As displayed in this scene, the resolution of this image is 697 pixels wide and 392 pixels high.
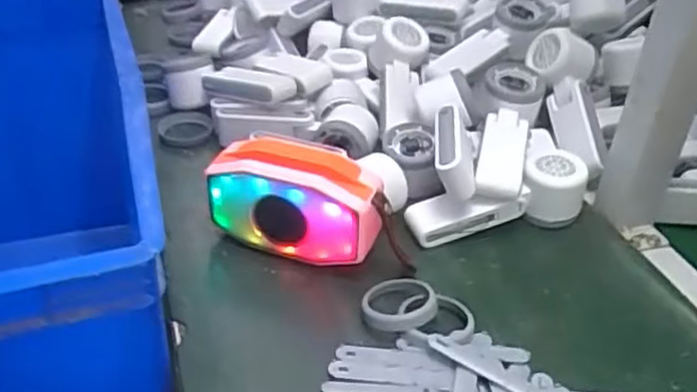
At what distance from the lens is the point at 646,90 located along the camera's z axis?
0.590 meters

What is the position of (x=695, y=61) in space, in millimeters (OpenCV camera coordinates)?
(270, -105, 563)

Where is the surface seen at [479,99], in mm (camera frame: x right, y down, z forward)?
(128, -94, 692)

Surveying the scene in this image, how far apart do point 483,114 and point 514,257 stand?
0.472 ft

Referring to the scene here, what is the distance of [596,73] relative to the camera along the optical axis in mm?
766

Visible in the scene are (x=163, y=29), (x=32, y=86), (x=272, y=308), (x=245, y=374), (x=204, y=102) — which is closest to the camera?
(x=245, y=374)

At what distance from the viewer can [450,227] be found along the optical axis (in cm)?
61.7

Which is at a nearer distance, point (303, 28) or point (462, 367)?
point (462, 367)

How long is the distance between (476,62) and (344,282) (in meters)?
0.335

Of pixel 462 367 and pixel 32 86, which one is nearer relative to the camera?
pixel 462 367

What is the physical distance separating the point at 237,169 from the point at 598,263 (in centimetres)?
31.9

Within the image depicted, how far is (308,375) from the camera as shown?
0.496m

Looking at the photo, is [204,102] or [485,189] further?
[204,102]

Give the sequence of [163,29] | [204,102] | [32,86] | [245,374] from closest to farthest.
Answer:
[245,374]
[204,102]
[32,86]
[163,29]

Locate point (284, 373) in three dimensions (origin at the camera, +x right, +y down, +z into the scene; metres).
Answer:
(-0.046, 0.127, 0.496)

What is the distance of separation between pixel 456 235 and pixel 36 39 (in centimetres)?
53.6

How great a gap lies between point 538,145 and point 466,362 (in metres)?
0.250

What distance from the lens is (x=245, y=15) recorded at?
2.892ft

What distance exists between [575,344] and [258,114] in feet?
1.200

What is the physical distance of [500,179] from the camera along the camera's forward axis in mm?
627

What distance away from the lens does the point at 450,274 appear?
1.947 feet

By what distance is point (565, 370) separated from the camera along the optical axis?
0.515 m

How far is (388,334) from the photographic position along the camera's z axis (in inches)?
20.67
